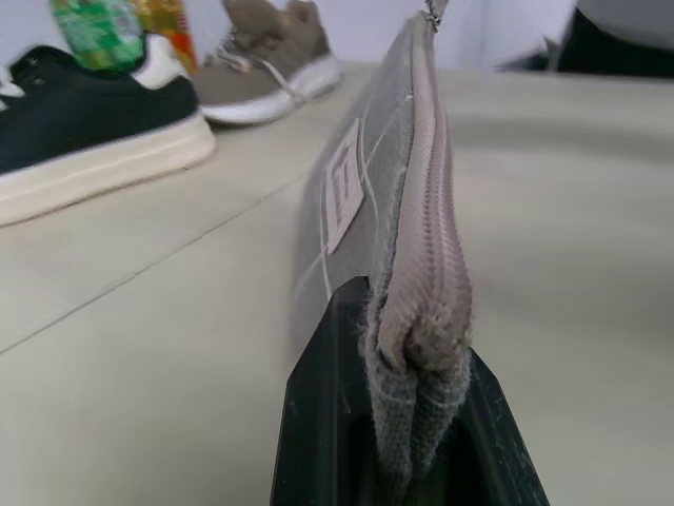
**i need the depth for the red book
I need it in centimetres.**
I can't spot any red book.

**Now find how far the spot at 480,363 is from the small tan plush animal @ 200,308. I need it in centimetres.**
I'd need a view that shows the small tan plush animal, and this one doesn't.

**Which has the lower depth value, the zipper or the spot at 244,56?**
The zipper.

